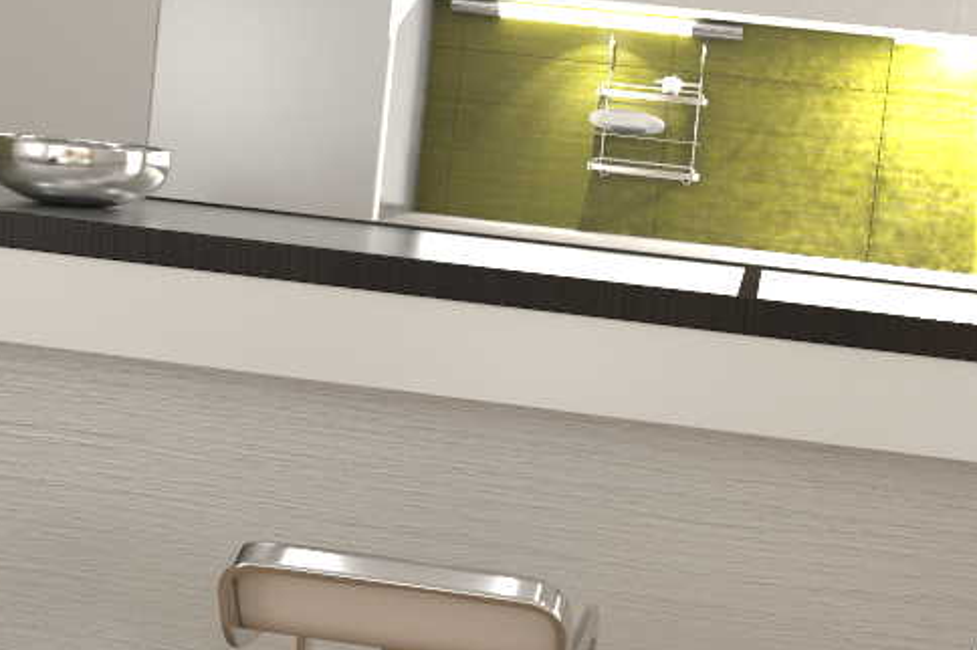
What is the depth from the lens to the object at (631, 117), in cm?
429.9
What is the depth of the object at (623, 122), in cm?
429.8
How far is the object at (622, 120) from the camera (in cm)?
429.8
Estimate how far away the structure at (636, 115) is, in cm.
432.3
